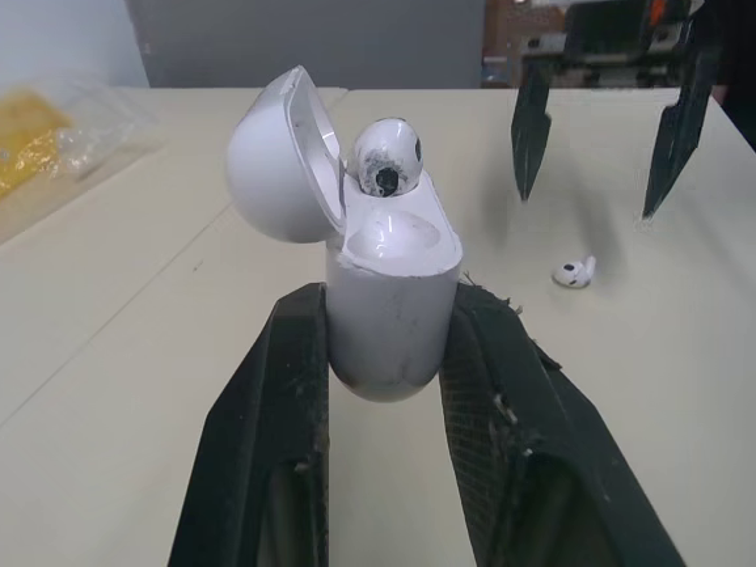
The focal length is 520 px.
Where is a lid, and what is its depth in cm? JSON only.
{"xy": [284, 170], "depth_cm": 6.9}
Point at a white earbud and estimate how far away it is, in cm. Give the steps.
Position in the image: (577, 275)
Endpoints: (554, 281), (595, 269)
Size in the image = √((595 − 554)² + (281 − 269)²) = 43 px
True size ≈ 2.4 cm
Depth = focal length × true size ÷ size in the image = 520 × 2.4 ÷ 43 = 29.0 cm
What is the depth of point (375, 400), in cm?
8.5
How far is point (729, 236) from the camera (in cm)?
30.2
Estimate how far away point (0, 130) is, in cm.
43.6
